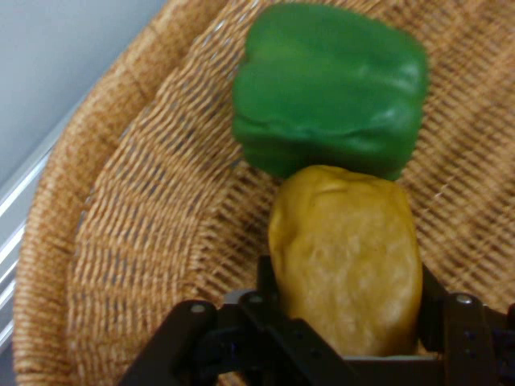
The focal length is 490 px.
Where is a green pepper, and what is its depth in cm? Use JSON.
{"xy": [330, 88], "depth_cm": 19.2}
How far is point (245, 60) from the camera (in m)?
0.211
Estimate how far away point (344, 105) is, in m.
0.191
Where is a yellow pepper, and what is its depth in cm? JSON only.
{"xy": [344, 249], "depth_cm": 15.1}
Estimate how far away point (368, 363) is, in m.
0.111
